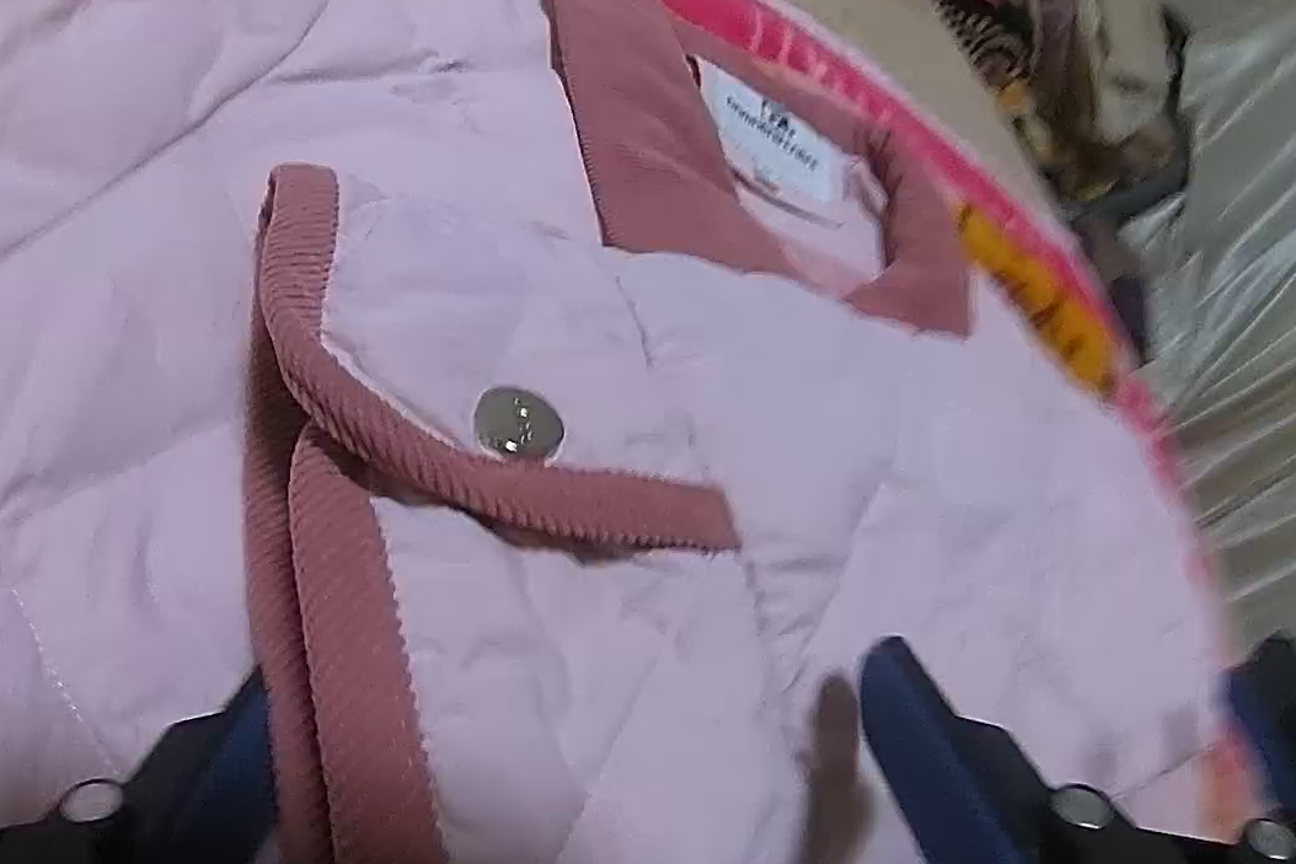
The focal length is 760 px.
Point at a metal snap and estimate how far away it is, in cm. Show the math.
Location: (519, 422)
Endpoints: (473, 417), (563, 429)
Size in the image = √((563 − 473)² + (429 − 417)²) = 91 px
Physical size ≈ 1.4 cm
Distance from the camera = focal length × physical size ÷ size in the image = 760 × 1.4 ÷ 91 = 11.7 cm
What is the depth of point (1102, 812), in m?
0.064
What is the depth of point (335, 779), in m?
0.082
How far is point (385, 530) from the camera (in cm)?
9.8
